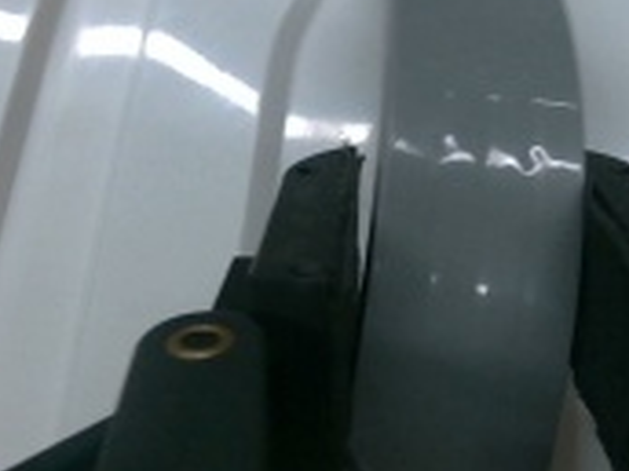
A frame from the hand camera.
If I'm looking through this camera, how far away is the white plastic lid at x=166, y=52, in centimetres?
14.9 centimetres.
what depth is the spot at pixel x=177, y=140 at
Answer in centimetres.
14.5 centimetres.
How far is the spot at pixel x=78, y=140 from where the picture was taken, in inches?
5.9 inches.
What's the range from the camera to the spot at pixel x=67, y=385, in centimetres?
13.8 centimetres.
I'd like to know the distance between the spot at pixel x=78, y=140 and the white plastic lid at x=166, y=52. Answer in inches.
0.9 inches.
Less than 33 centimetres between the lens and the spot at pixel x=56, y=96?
Yes.
